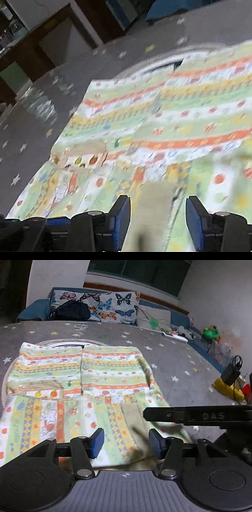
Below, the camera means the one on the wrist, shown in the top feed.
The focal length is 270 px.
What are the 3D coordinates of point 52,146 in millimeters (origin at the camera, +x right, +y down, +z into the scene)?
(-124, 34, 431)

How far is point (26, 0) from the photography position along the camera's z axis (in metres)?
2.54

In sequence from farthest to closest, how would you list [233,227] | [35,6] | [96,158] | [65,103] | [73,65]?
[35,6] > [73,65] > [65,103] > [96,158] > [233,227]

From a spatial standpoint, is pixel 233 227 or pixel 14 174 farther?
pixel 14 174

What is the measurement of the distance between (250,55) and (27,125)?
1.623ft

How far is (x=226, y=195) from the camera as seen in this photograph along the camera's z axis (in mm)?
173

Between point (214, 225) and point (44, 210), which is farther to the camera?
point (44, 210)

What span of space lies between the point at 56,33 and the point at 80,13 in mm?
391

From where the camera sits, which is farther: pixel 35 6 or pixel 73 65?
pixel 35 6

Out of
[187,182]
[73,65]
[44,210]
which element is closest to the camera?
[187,182]

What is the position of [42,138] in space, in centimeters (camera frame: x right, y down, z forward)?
(-15.9, 2.2, 48.4)

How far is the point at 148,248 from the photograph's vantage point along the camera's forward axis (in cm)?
17.8

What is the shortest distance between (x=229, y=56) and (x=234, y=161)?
0.20 metres

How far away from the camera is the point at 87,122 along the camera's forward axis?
1.385 feet

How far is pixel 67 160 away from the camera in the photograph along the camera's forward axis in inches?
14.25

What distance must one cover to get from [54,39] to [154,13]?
178.7cm

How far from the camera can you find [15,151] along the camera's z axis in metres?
0.52

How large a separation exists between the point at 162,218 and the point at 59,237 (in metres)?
0.12

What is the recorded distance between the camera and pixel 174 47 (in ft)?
1.47

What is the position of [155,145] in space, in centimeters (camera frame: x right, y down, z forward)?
(3.1, 2.1, 28.4)

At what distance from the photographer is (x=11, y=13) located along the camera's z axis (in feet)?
8.95

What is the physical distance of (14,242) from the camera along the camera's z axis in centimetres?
7.4

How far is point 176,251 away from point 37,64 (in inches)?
84.46
